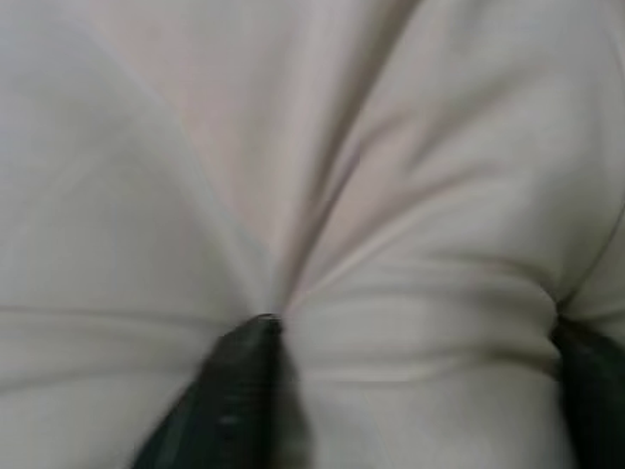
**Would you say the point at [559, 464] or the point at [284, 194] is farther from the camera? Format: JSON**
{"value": "point at [284, 194]"}

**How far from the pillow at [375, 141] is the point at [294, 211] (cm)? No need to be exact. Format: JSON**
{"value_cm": 2}

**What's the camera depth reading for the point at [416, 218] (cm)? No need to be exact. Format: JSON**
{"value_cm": 10}

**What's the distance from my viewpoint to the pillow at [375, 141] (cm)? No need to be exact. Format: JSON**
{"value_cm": 10}

